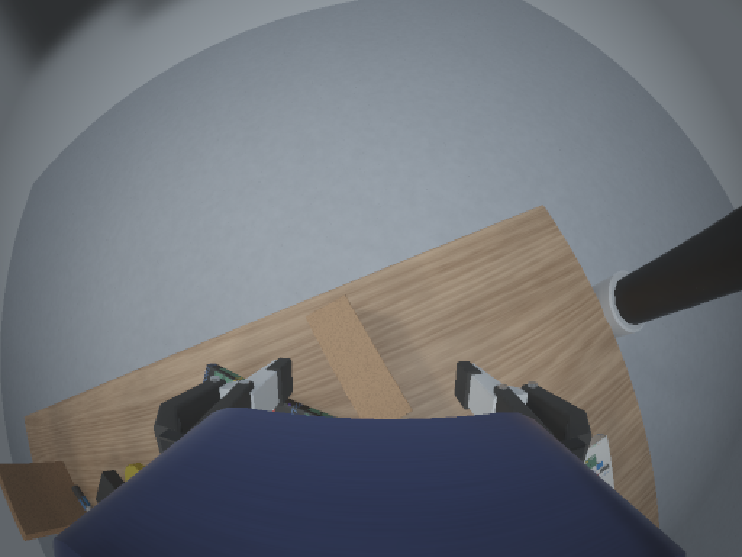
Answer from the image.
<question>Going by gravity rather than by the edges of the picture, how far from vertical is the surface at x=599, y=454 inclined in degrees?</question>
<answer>Roughly 90 deg</answer>
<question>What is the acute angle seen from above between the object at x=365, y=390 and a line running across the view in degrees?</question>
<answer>Roughly 60 deg</answer>
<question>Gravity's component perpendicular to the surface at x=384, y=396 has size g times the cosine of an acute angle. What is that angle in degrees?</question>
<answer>Roughly 0 deg</answer>
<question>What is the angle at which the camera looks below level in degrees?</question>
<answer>Roughly 70 deg</answer>
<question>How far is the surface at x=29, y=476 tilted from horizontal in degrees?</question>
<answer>Roughly 90 deg</answer>
